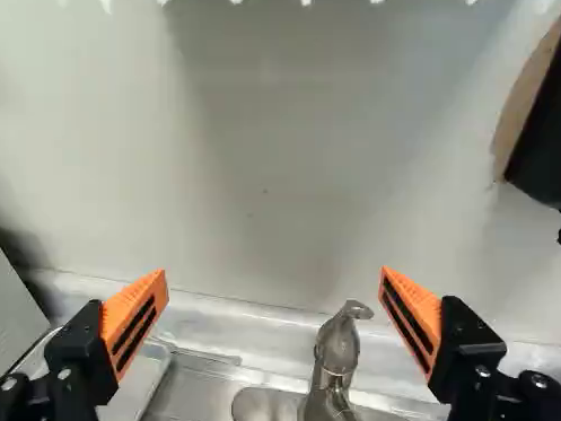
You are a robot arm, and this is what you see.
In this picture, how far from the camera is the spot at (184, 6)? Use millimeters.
246 millimeters.
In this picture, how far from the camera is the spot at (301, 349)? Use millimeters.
431 millimeters.
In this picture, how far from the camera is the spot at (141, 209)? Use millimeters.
378 millimeters.
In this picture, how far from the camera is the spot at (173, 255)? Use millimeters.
415 millimeters.
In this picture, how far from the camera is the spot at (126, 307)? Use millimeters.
132 millimeters.
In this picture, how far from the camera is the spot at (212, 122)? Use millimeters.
298 millimeters.
